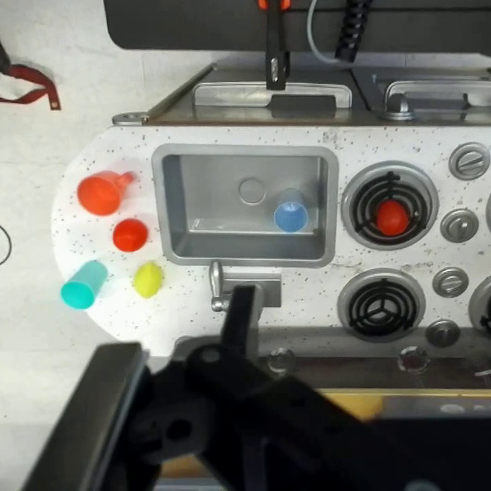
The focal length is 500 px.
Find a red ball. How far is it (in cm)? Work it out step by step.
Pixel: (391, 218)
Edges: (392, 200), (392, 236)
Size in pixels = 236 - 200 = 36 px
Real size ≈ 5.0 cm
Distance = focal length · real size / size in pixels = 500 · 5.0 / 36 = 69.4 cm
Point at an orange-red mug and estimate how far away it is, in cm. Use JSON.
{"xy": [98, 194], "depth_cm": 64.6}
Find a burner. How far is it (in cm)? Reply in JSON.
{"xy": [367, 198], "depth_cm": 67.8}
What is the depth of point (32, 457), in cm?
174.9
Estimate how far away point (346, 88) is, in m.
0.75
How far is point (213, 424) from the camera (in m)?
0.12
